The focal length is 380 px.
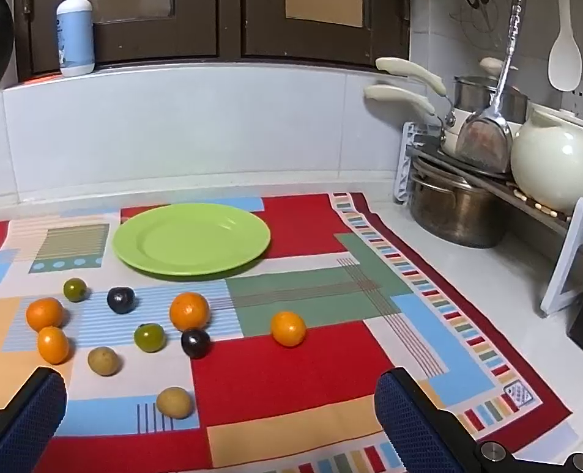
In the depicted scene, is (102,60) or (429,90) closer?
(102,60)

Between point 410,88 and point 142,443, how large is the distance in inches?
27.91

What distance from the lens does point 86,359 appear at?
298 millimetres

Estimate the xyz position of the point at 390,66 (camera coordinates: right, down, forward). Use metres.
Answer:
(0.175, -0.281, 0.573)

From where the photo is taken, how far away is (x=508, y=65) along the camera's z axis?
0.488 meters

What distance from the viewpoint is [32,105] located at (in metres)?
0.466

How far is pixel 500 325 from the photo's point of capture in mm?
406

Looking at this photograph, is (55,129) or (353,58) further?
(353,58)

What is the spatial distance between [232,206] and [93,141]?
0.838 ft

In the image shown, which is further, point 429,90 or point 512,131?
point 429,90

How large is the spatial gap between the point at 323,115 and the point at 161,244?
0.357 meters

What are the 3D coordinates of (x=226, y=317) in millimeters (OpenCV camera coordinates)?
(-67, 84, 381)

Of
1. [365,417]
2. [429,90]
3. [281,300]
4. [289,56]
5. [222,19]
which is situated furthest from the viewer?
[429,90]

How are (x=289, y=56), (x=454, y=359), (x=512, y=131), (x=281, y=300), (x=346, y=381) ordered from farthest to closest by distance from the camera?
1. (x=289, y=56)
2. (x=512, y=131)
3. (x=281, y=300)
4. (x=454, y=359)
5. (x=346, y=381)

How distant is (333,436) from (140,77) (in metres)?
0.543

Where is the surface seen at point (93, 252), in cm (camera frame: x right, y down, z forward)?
(-27.3, 2.1, 47.2)

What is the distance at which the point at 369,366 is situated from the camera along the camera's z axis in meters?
0.334

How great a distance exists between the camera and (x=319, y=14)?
0.630 metres

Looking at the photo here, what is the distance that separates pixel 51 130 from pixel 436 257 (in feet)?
2.084

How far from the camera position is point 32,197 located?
52.8cm

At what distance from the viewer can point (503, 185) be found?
1.638 feet

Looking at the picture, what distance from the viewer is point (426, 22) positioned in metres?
0.630

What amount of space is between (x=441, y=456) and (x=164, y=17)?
682mm
